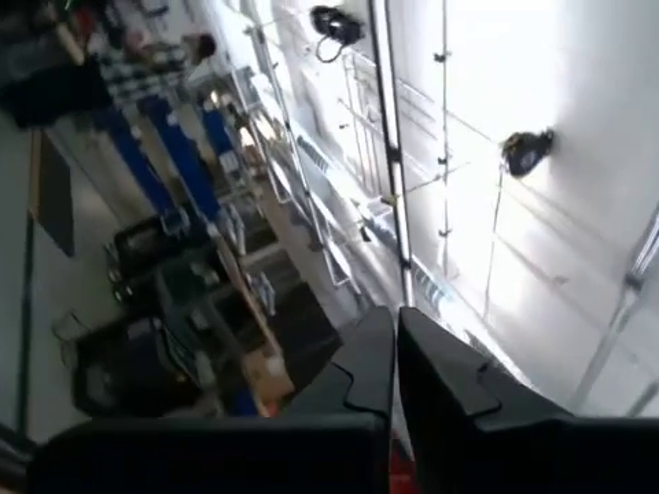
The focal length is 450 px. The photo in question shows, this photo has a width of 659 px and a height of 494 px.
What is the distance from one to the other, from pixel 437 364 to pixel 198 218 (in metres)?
3.927

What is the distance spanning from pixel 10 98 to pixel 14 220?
1270 millimetres

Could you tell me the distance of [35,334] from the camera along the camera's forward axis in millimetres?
2187

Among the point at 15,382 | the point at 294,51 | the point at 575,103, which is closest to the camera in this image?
the point at 15,382

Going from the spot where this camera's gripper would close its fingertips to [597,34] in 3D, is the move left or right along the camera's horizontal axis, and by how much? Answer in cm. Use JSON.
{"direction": "right", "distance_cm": 123.6}

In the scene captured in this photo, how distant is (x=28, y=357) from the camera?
6.693 ft

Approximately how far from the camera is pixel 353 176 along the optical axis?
5294 mm

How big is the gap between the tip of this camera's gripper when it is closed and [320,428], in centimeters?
7.5

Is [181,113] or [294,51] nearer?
[181,113]

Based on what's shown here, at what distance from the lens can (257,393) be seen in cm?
290.5

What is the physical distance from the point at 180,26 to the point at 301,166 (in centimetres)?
200.3

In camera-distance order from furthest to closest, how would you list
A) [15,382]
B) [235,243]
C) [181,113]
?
[181,113]
[235,243]
[15,382]

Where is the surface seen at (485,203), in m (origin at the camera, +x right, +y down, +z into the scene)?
(1.174, -0.324, 3.277)

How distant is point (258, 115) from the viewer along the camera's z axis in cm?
542.6

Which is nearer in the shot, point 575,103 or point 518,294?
point 575,103

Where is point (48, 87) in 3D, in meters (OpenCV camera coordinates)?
(-2.052, -1.171, 3.384)

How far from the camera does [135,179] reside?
4.478 metres

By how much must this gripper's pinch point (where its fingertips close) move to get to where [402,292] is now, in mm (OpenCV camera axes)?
(797, 488, 4753)

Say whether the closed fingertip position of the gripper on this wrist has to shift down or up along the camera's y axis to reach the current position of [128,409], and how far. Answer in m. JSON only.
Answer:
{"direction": "down", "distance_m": 0.837}

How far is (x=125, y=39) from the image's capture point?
149.16 inches

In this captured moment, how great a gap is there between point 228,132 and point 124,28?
1.506m

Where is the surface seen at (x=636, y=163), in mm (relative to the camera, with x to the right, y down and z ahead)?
(1511, -409, 2081)

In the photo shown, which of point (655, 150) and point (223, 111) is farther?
point (223, 111)

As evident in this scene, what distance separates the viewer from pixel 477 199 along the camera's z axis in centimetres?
333.9

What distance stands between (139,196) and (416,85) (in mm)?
2897

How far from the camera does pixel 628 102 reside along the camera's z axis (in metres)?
1.991

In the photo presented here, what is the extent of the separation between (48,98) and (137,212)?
4.609 ft
